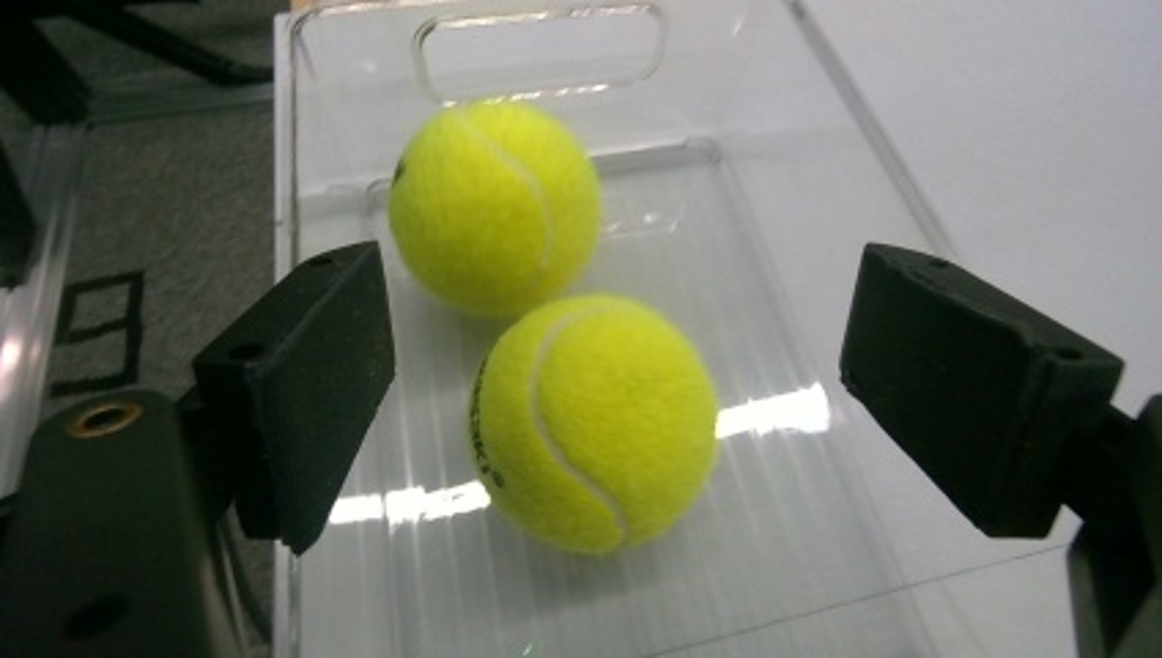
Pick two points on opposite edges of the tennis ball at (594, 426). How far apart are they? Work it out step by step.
Real size: about 6.3 cm
Edges: (594, 297), (594, 552)
Apparent size = 552 - 297 = 255 px
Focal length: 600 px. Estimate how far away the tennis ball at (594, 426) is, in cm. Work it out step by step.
Distance from the camera = focal length * real size / apparent size = 600 * 6.3 / 255 = 14.8 cm
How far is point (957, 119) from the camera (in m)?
0.275
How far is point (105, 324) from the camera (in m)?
0.948
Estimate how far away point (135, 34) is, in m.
1.047
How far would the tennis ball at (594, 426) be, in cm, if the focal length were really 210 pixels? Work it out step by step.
Distance from the camera = focal length * real size / apparent size = 210 * 6.3 / 255 = 5.2 cm
